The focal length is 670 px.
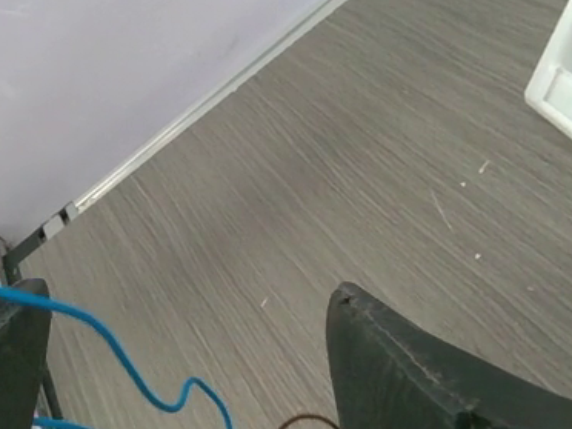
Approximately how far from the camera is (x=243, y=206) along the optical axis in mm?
516

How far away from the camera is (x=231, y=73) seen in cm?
70.0

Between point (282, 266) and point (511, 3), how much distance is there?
0.868ft

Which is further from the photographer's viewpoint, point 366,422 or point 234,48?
point 234,48

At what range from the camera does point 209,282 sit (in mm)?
485

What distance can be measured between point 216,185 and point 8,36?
238 mm

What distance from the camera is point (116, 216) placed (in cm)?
57.7

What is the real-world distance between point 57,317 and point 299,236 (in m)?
0.218

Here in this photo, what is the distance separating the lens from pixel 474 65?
502 millimetres

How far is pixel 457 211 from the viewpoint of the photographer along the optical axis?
17.05 inches

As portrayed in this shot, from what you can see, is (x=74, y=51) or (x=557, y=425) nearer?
(x=557, y=425)

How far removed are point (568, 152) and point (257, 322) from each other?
0.218 meters

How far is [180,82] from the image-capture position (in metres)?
0.689

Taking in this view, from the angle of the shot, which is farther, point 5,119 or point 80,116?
point 80,116

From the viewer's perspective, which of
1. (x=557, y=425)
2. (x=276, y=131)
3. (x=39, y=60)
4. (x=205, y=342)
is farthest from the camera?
(x=39, y=60)

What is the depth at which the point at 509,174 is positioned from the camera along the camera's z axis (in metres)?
0.433

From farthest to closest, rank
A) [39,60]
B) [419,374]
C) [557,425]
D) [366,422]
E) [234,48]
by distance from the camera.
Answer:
1. [234,48]
2. [39,60]
3. [366,422]
4. [419,374]
5. [557,425]

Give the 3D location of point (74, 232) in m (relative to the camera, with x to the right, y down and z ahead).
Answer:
(-0.194, 0.017, 0.591)

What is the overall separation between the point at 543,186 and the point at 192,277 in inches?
9.57

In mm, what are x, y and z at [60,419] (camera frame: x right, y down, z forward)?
(-164, 149, 467)

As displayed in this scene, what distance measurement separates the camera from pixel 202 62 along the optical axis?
0.690m

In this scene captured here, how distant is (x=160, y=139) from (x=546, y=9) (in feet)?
1.122

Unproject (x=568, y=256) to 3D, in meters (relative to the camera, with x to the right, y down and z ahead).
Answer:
(0.152, 0.023, 0.386)
